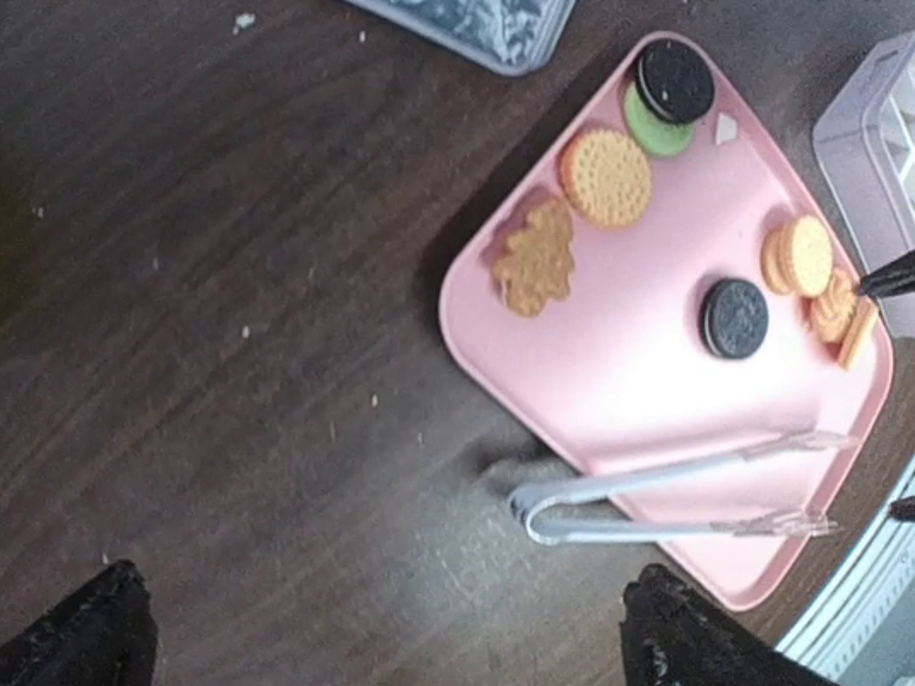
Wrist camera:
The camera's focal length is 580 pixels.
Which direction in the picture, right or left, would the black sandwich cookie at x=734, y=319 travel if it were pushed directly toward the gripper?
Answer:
Left.
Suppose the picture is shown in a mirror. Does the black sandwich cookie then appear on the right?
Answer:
No.
